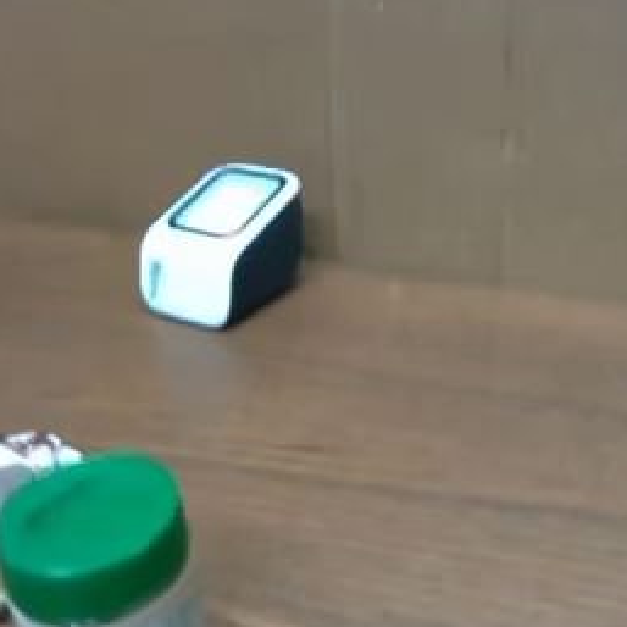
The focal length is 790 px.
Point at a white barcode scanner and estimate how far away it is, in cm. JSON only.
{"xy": [223, 245], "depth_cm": 56.9}
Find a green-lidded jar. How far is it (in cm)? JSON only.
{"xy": [93, 545], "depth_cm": 26.6}
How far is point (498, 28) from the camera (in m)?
0.56
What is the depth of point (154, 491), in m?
0.29
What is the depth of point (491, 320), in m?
0.59
